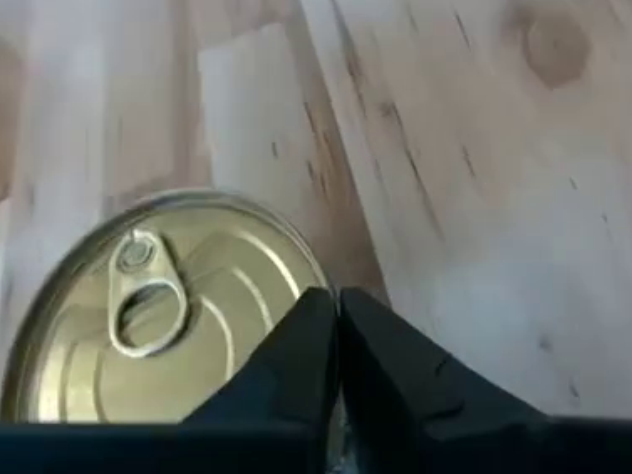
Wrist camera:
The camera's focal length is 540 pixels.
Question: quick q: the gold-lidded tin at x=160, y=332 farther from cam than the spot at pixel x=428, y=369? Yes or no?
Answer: Yes.

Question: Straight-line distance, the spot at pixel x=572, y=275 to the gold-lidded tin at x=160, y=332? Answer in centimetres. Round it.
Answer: 10 cm.

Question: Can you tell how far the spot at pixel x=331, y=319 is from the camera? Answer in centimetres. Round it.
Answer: 9 cm.

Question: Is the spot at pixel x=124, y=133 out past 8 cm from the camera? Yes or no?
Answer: Yes.

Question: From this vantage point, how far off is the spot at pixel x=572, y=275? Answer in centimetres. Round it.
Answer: 13 cm.

